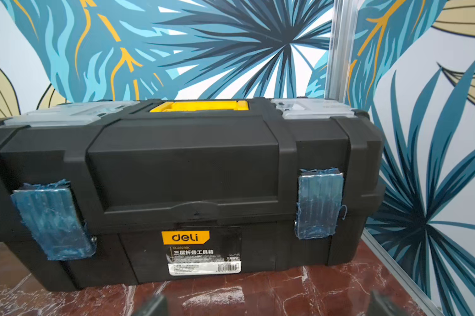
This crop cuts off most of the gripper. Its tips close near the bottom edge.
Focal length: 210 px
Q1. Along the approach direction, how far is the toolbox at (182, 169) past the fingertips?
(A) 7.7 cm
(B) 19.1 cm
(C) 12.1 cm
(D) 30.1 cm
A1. C

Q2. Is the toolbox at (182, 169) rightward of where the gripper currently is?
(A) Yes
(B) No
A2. B

